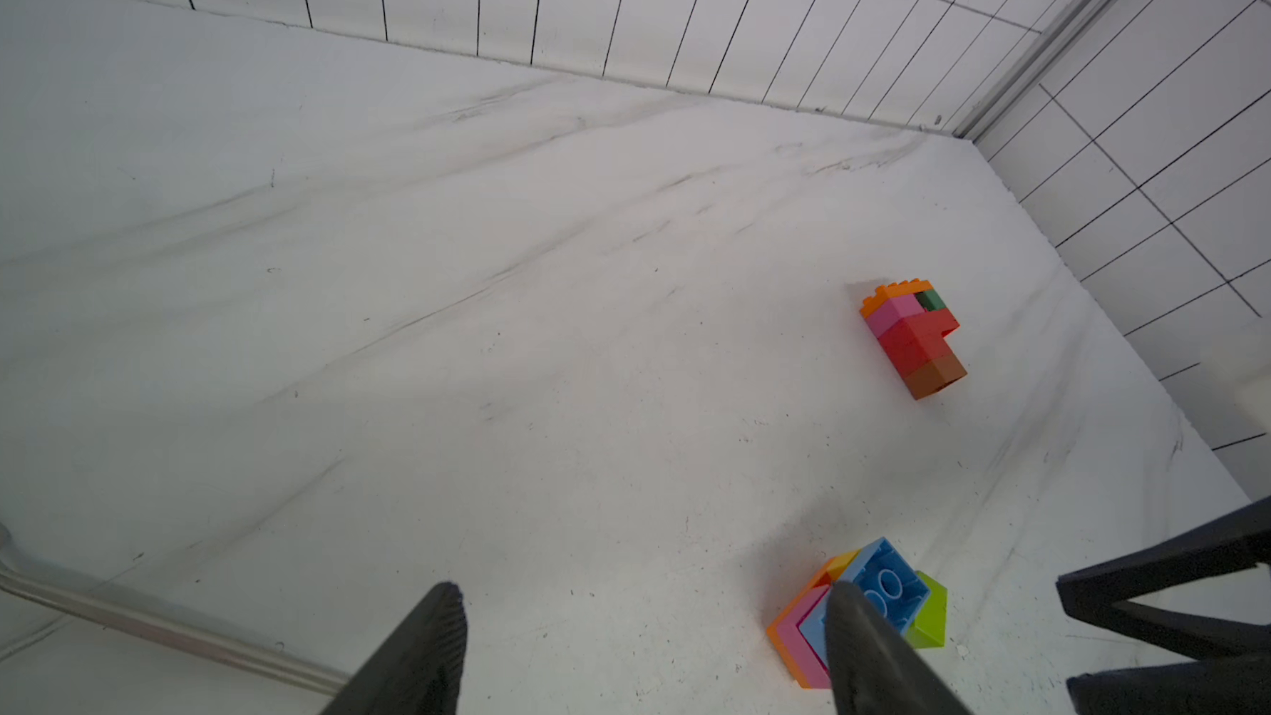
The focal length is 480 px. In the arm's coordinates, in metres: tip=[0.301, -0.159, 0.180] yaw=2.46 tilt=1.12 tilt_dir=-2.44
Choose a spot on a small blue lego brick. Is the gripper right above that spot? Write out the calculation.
Small blue lego brick: pixel (877, 571)
Spot straight below the gripper: (522, 655)
Error right in the image ≈ 0.170 m
Error up in the image ≈ 0.033 m
Image right, in the arm's axes = (cos(yaw), sin(yaw)) = (cos(2.46), sin(2.46)) = (-0.777, 0.630)
Image up, in the arm's axes = (-sin(yaw), cos(yaw)) = (-0.630, -0.777)
Move = error right · image right + error up · image up = 0.170 · (-0.777, 0.630) + 0.033 · (-0.630, -0.777) = (-0.153, 0.081) m
New position = tip + move = (0.301, -0.159) + (-0.153, 0.081) = (0.148, -0.078) m
Distance to move = √((-0.153)² + 0.081²) = 0.173 m
Lined up (within 0.02 m)? 0.173 ≥ 0.02, so no
